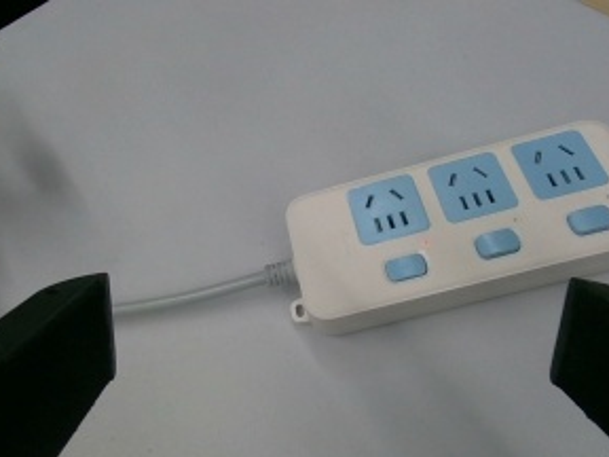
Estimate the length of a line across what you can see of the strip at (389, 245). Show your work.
Actual span: about 7.4 cm
Edge pixels: (372, 175), (407, 317)
Span in pixels = sqrt((407 - 372)^2 + (317 - 175)^2) = 146 px
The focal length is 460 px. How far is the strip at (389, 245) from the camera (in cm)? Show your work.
Depth = focal length * actual span / span in pixels = 460 * 7.4 / 146 = 23.3 cm
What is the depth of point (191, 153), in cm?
31.1
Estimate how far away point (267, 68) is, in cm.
33.2
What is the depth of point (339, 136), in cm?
29.0
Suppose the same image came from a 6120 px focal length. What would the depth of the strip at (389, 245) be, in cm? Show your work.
Depth = focal length * actual span / span in pixels = 6120 * 7.4 / 146 = 310.2 cm
